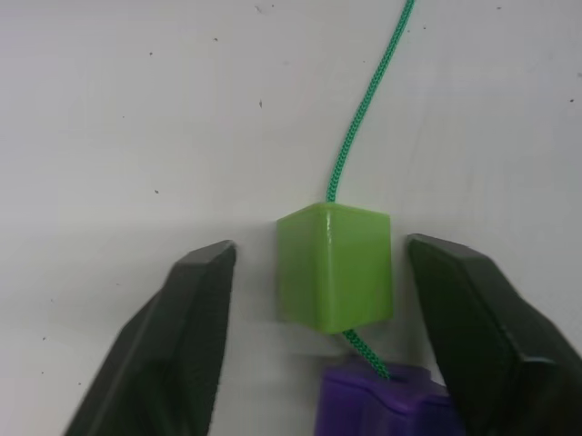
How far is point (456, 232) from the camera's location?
0.104m

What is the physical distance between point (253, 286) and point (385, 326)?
3.8 centimetres

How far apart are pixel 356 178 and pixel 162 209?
5.9 cm

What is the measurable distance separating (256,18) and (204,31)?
0.017 metres

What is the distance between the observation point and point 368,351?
8.9cm

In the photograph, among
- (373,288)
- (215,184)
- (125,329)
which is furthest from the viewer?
(215,184)

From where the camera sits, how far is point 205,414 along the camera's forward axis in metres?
0.069

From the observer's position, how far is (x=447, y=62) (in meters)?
0.111

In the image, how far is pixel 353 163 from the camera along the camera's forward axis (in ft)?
0.353

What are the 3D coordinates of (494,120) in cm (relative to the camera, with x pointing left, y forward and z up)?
(-6.3, 10.8, 2.9)

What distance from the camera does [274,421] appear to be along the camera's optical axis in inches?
3.70

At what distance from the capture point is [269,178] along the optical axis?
0.106 meters

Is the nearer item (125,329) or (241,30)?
(125,329)

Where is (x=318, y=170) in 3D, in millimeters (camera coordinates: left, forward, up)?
(-8, 105, 13)

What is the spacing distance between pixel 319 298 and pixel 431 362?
0.137 feet

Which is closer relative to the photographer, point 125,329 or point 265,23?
point 125,329

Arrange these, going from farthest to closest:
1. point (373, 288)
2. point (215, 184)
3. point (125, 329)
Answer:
point (215, 184), point (373, 288), point (125, 329)

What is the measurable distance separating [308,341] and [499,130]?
0.085 m

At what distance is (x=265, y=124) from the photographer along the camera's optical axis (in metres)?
0.108

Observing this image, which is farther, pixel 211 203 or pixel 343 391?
pixel 211 203

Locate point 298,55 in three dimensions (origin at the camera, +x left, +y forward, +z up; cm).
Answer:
(-0.3, 11.0, 4.9)

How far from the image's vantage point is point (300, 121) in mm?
107

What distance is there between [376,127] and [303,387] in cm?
7.8
